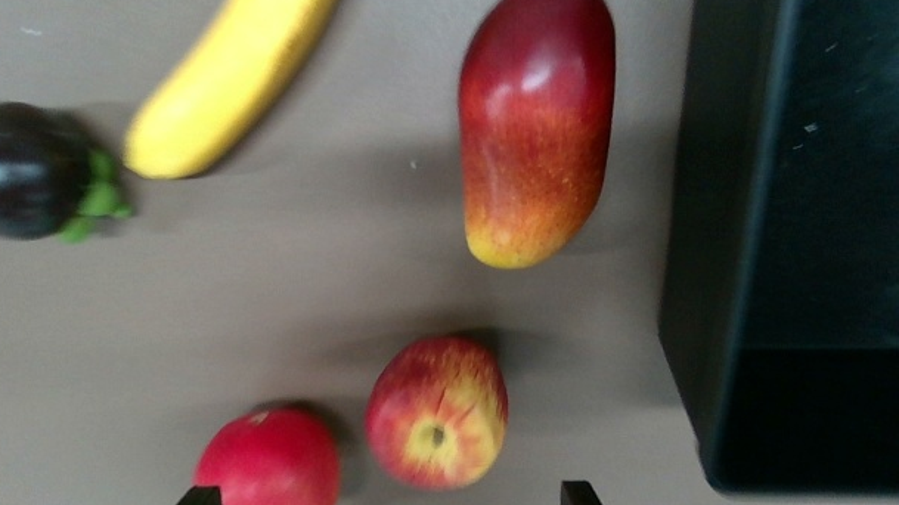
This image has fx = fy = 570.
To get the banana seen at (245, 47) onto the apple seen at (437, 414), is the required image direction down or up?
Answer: down
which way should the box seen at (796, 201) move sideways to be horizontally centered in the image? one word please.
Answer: left
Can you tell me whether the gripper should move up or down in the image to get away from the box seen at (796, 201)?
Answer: down
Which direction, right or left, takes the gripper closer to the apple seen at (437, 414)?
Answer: right
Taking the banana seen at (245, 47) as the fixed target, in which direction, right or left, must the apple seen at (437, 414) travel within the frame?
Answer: left
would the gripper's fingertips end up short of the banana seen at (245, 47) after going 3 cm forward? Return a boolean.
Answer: true
